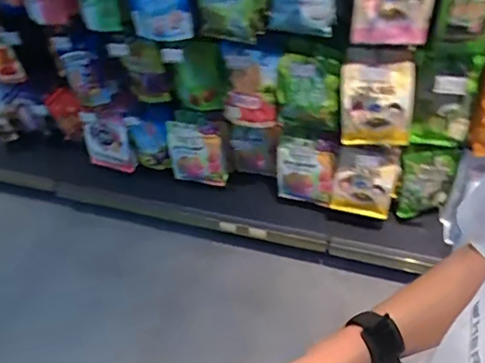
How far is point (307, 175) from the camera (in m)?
1.65
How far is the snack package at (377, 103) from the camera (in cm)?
138.0
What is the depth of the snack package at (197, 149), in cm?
183.0
